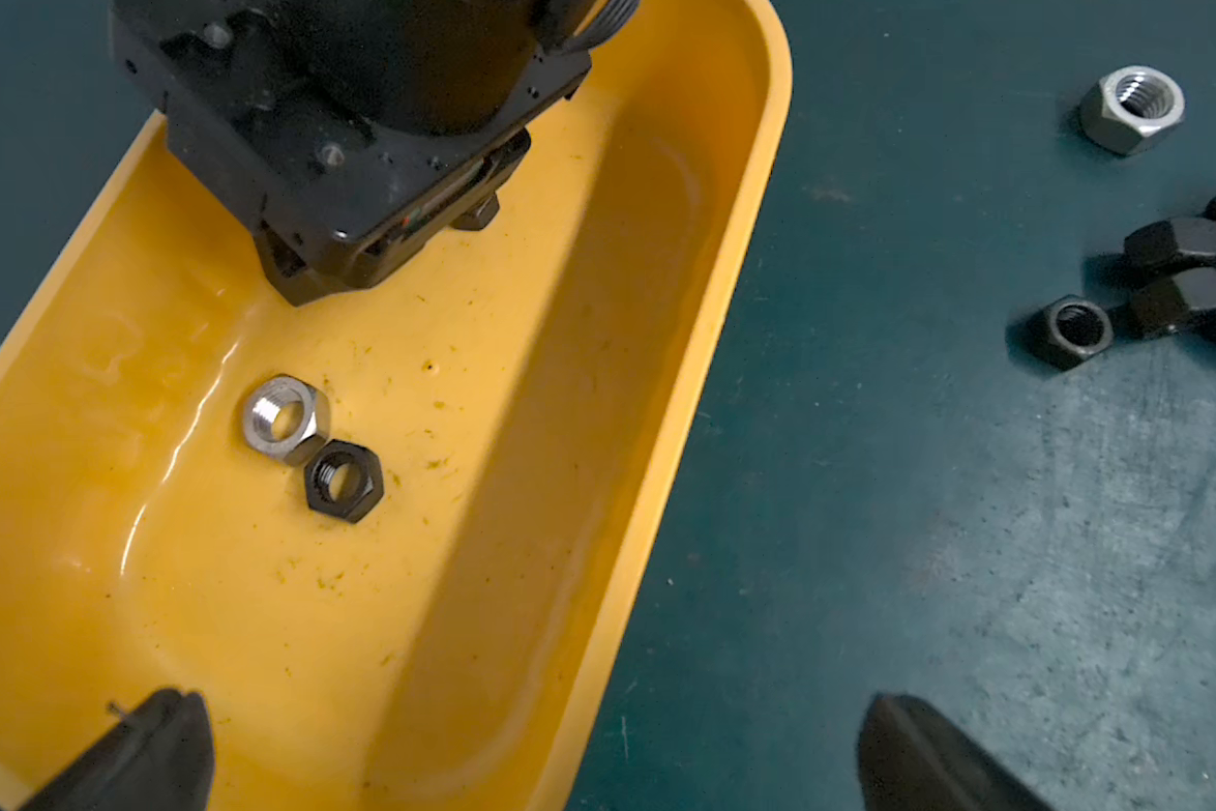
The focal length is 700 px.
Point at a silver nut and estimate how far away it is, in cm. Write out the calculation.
Position in the image: (1135, 104)
Endpoints: (1105, 75), (1156, 142)
Span in pixels = √((1156 - 1105)² + (142 - 75)²) = 84 px
True span ≈ 2.5 cm
Distance = focal length · true span / span in pixels = 700 · 2.5 / 84 = 20.8 cm
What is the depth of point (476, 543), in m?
0.21
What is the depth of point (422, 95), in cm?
13.4
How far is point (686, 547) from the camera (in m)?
0.20
